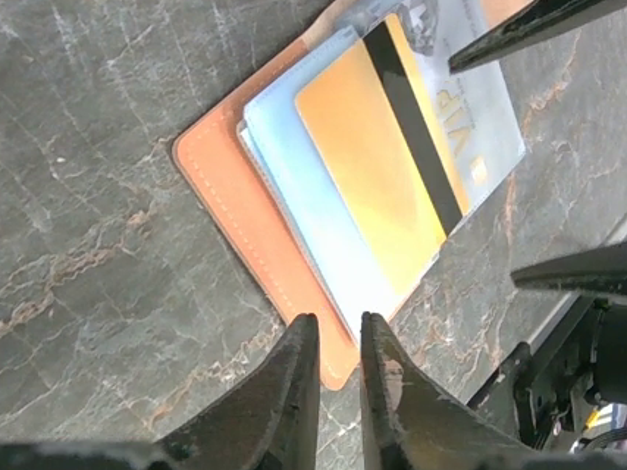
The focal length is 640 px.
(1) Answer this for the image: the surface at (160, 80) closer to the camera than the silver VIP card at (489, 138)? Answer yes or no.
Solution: yes
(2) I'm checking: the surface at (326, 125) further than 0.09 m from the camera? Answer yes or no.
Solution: yes
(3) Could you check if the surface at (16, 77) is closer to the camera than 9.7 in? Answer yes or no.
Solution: yes
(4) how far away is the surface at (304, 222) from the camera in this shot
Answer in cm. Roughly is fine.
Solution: around 20 cm
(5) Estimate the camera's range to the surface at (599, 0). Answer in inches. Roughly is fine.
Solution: around 7 in
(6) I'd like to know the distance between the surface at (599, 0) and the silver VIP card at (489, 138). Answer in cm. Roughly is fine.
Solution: around 9 cm
